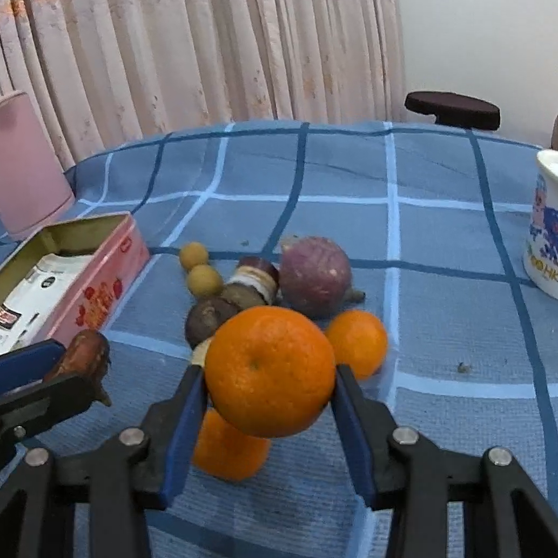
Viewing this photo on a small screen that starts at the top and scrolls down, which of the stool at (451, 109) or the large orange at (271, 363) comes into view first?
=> the stool
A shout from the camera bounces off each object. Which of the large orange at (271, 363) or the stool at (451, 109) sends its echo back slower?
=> the stool
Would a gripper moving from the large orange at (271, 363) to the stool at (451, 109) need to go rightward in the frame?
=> yes
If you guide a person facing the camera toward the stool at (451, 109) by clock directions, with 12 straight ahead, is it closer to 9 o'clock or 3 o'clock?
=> 9 o'clock
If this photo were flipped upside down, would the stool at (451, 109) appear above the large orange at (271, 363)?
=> no
